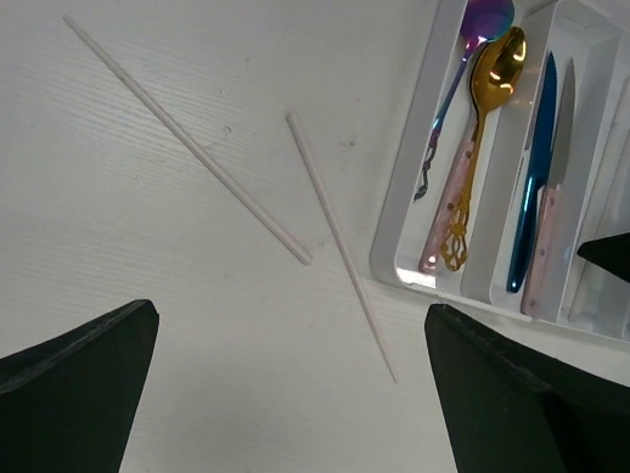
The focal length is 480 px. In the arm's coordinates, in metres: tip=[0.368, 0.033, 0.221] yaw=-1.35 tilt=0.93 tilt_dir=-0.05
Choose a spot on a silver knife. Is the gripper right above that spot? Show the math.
Silver knife: at (557, 190)
Where the gripper would land: (207, 280)
Error right in the image: about 0.308 m
Error up in the image: about 0.076 m
Image right, in the arm's axes = (cos(yaw), sin(yaw)) = (cos(-1.35), sin(-1.35)) = (0.219, -0.976)
Image up, in the arm's axes = (-sin(yaw), cos(yaw)) = (0.976, 0.219)
Move = error right * image right + error up * image up = 0.308 * (0.219, -0.976) + 0.076 * (0.976, 0.219) = (0.142, -0.284) m
Goal = tip + move = (0.368, 0.033) + (0.142, -0.284) = (0.510, -0.251) m
Length of the move = sqrt(0.142^2 + (-0.284)^2) = 0.318 m
Lined up (within 0.02 m)? 0.318 >= 0.02, so no
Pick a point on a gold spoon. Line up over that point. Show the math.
Gold spoon: at (477, 141)
Where the gripper would land: (207, 280)
Error right in the image: about 0.212 m
Error up in the image: about 0.110 m
Image right, in the arm's axes = (cos(yaw), sin(yaw)) = (cos(-1.35), sin(-1.35)) = (0.219, -0.976)
Image up, in the arm's axes = (-sin(yaw), cos(yaw)) = (0.976, 0.219)
Move = error right * image right + error up * image up = 0.212 * (0.219, -0.976) + 0.110 * (0.976, 0.219) = (0.154, -0.183) m
Goal = tip + move = (0.368, 0.033) + (0.154, -0.183) = (0.522, -0.150) m
Length of the move = sqrt(0.154^2 + (-0.183)^2) = 0.239 m
Lined up before moving (within 0.02 m)? 0.239 >= 0.02, so no
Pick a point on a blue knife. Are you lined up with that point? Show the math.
Blue knife: at (534, 164)
Where the gripper would land: (207, 280)
Error right in the image: about 0.280 m
Error up in the image: about 0.097 m
Image right, in the arm's axes = (cos(yaw), sin(yaw)) = (cos(-1.35), sin(-1.35)) = (0.219, -0.976)
Image up, in the arm's axes = (-sin(yaw), cos(yaw)) = (0.976, 0.219)
Move = error right * image right + error up * image up = 0.280 * (0.219, -0.976) + 0.097 * (0.976, 0.219) = (0.156, -0.252) m
Goal = tip + move = (0.368, 0.033) + (0.156, -0.252) = (0.524, -0.219) m
Length of the move = sqrt(0.156^2 + (-0.252)^2) = 0.296 m
Lined up (within 0.02 m)? 0.296 >= 0.02, so no
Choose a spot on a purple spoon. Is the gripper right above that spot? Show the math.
Purple spoon: at (472, 32)
Where the gripper would land: (207, 280)
Error right in the image: about 0.202 m
Error up in the image: about 0.195 m
Image right, in the arm's axes = (cos(yaw), sin(yaw)) = (cos(-1.35), sin(-1.35)) = (0.219, -0.976)
Image up, in the arm's axes = (-sin(yaw), cos(yaw)) = (0.976, 0.219)
Move = error right * image right + error up * image up = 0.202 * (0.219, -0.976) + 0.195 * (0.976, 0.219) = (0.235, -0.154) m
Goal = tip + move = (0.368, 0.033) + (0.235, -0.154) = (0.603, -0.121) m
Length of the move = sqrt(0.235^2 + (-0.154)^2) = 0.281 m
Lined up (within 0.02 m)? 0.281 >= 0.02, so no
